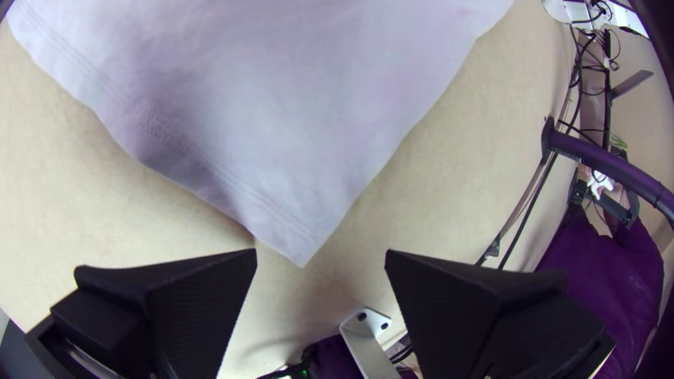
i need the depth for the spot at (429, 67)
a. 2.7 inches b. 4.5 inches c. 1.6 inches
b.
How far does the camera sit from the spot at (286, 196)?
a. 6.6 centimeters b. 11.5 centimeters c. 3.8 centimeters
b.
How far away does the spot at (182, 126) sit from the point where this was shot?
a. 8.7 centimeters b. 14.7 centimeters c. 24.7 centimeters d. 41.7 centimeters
a.
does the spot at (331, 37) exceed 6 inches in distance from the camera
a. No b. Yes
a.
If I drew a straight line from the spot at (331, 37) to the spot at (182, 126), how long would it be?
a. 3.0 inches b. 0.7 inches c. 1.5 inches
a.
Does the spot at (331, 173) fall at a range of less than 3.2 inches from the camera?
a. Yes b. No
b.
